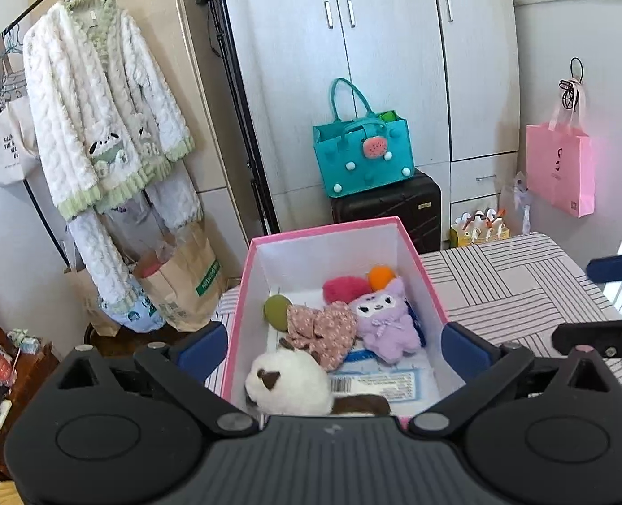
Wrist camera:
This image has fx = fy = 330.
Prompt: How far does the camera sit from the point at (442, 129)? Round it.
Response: The depth is 112 centimetres.

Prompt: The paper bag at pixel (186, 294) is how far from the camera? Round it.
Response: That's 111 centimetres.

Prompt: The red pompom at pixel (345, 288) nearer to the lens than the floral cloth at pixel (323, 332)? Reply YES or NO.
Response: NO

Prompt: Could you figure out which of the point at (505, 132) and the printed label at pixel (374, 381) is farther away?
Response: It's the point at (505, 132).

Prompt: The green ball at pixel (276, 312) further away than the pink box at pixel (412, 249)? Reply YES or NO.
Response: YES

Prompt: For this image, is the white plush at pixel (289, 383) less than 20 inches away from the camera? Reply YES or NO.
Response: YES

